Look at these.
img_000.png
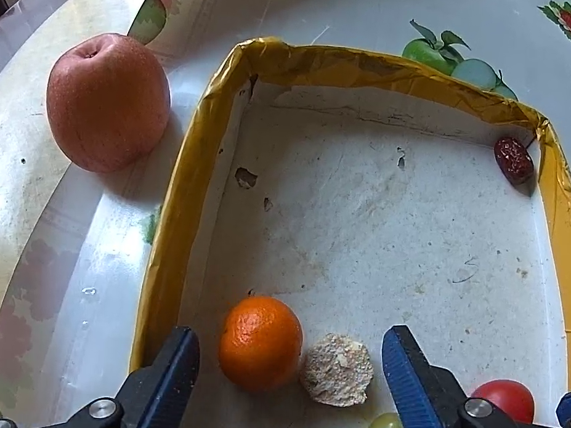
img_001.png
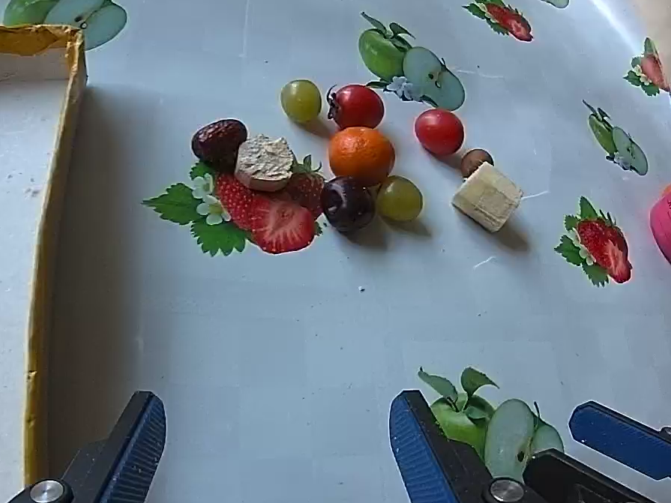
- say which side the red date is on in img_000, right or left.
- Right.
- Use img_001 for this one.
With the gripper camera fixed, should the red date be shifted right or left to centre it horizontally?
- Right.
